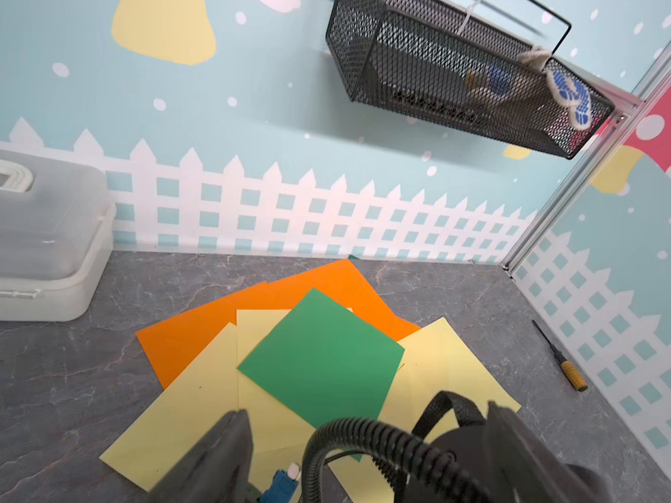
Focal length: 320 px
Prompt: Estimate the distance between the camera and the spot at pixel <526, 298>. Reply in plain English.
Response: Close to 30.1 in.

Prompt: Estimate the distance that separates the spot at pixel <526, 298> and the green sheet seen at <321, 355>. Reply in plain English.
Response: 22.5 in

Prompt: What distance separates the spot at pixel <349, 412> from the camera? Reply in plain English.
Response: Maybe 17.3 in.

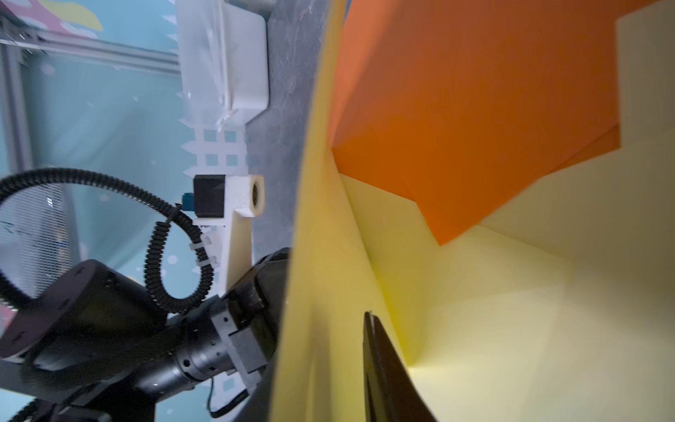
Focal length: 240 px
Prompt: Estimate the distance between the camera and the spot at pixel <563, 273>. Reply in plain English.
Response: Close to 3.7 in.

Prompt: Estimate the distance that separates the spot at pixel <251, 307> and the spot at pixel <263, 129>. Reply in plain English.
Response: 14.8 in

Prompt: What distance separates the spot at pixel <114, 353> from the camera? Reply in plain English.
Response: Maybe 6.1 in.

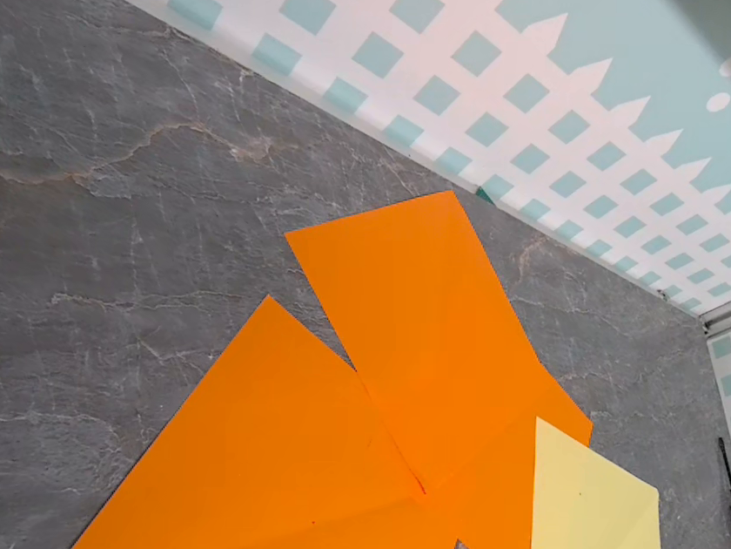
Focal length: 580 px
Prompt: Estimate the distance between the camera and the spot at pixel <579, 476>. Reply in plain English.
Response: Close to 19.0 in.

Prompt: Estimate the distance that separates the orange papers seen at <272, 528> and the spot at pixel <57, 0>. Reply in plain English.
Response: 11.9 in

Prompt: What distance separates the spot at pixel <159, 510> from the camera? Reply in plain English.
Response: Maybe 11.7 in.

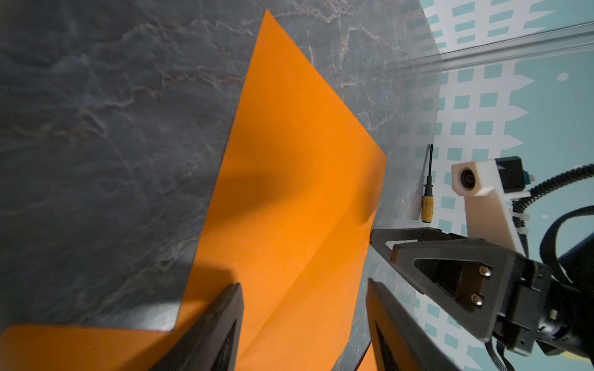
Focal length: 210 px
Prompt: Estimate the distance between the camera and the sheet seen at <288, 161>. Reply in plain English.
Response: Close to 4.5 in.

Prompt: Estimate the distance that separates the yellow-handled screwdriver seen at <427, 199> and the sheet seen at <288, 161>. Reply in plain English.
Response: 17.6 in

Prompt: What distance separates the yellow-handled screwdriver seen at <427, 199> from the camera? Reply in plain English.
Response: Maybe 17.9 in.

